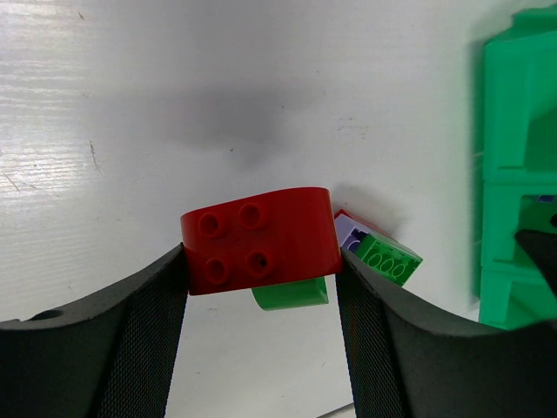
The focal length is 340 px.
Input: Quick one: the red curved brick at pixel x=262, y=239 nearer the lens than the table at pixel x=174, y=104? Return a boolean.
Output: true
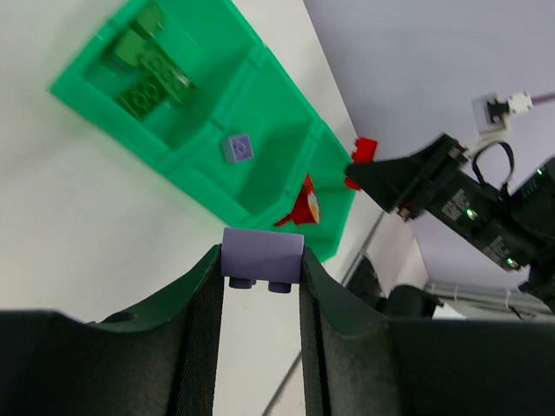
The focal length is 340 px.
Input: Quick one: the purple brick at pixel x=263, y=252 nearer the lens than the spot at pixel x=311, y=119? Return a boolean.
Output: true
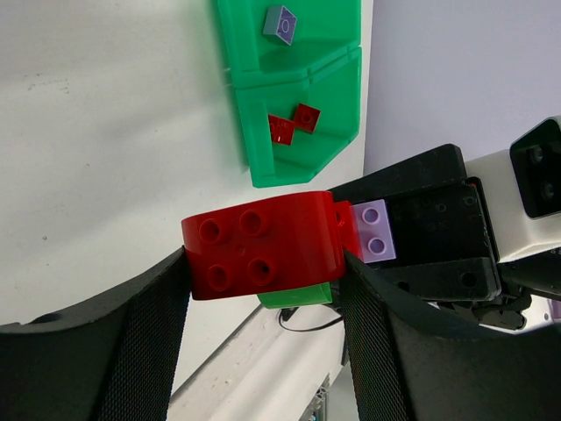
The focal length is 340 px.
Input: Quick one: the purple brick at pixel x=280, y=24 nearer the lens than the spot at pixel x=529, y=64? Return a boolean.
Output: true
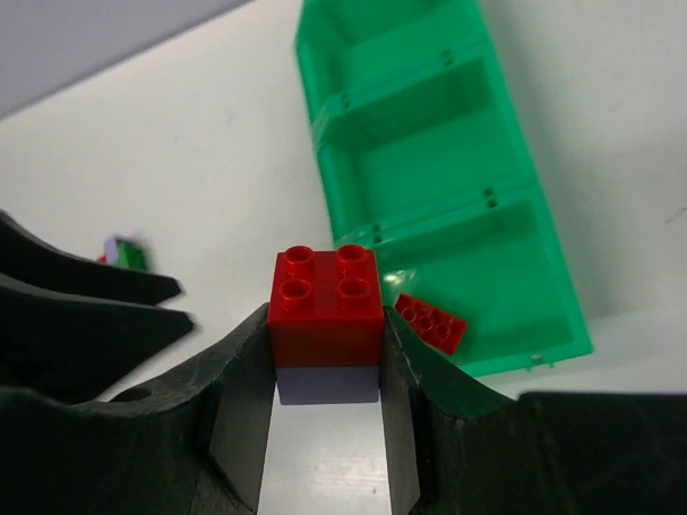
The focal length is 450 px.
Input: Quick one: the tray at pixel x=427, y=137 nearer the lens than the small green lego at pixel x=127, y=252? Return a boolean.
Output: true
